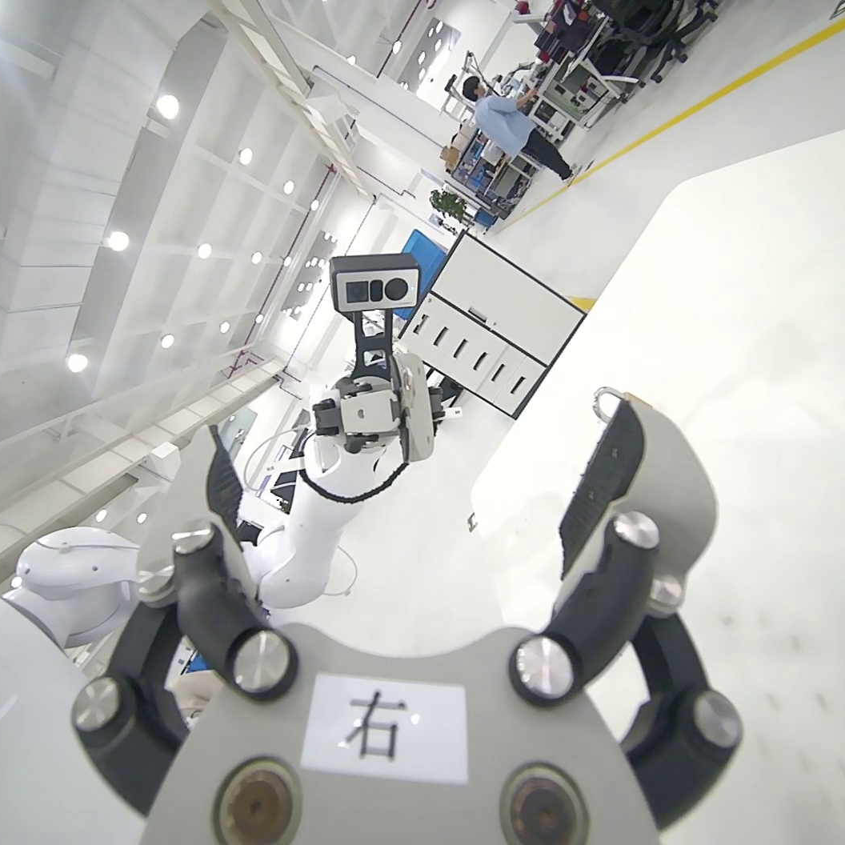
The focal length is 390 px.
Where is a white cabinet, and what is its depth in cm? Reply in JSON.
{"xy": [489, 335], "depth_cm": 252.6}
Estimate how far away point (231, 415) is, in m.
6.107
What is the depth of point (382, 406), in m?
0.212
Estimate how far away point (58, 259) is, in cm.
306.6
